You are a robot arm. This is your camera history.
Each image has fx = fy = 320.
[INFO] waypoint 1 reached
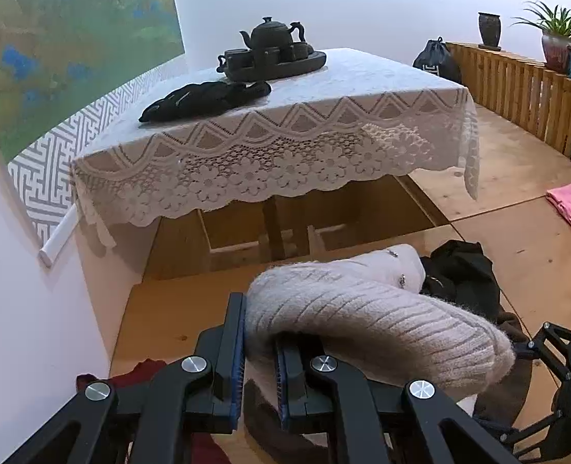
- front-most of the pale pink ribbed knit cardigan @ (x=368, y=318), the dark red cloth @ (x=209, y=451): The pale pink ribbed knit cardigan.
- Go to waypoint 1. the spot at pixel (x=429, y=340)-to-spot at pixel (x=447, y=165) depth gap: 44.4 centimetres.
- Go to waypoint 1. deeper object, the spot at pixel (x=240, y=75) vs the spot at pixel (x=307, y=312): The spot at pixel (x=240, y=75).
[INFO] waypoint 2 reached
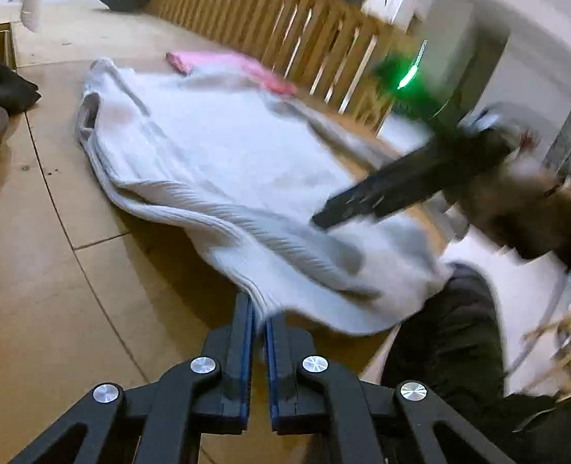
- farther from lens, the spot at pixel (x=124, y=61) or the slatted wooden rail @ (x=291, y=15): The slatted wooden rail @ (x=291, y=15).
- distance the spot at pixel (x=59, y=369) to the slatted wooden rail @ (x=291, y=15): 97.0 centimetres.
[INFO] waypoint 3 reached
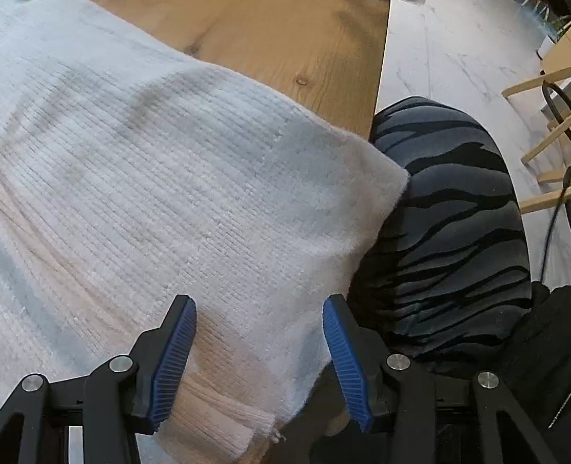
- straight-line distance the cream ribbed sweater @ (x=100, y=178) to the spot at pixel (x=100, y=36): 11.2 centimetres.
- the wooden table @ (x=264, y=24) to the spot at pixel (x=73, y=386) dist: 22.8 centimetres.
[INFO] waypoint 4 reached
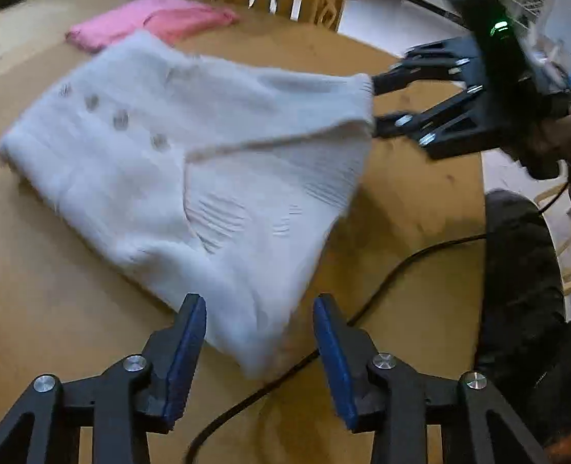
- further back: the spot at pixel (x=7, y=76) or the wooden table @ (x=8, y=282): The spot at pixel (x=7, y=76).
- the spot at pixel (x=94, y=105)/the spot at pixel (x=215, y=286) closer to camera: The spot at pixel (x=215, y=286).
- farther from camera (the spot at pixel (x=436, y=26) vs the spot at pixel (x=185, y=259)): The spot at pixel (x=436, y=26).
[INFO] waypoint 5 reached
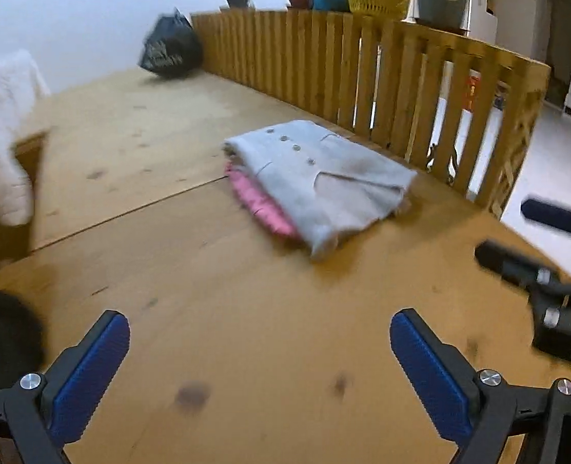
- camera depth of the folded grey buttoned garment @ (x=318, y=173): 46.8 centimetres.
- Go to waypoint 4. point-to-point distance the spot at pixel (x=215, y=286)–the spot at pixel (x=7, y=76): 52.6 centimetres.
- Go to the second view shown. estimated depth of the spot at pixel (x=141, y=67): 53.2 centimetres.
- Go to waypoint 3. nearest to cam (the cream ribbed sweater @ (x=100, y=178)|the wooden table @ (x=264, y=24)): The cream ribbed sweater.
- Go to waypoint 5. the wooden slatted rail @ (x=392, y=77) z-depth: 55.8 centimetres.
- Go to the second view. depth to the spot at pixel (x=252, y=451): 15.6 centimetres.
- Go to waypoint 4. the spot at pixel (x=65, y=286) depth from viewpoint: 18.0 centimetres.
